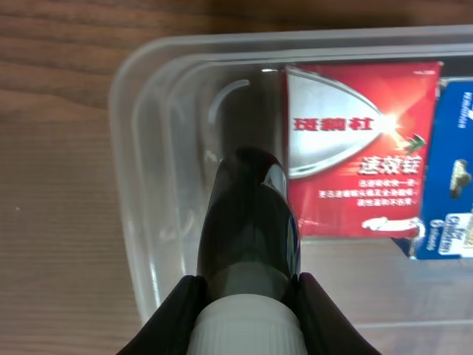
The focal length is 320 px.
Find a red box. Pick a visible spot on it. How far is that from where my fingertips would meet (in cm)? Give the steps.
Where the fingertips would meet: at (235, 291), depth ≈ 9.5 cm
Red box: at (360, 108), depth ≈ 14.1 cm
Ahead = object depth − fingertip depth = 14.1 − 9.5 = 4.6 cm
Right of the fingertips ≈ 5.5 cm
Down from the fingertips ≈ -6.4 cm
Straight-line distance = √(ahead² + right² + down²) = √(4.6² + 5.5² + (-6.4)²) = 9.6 cm
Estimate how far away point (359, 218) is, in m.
0.16
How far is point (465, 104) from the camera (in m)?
0.14
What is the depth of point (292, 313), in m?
0.07
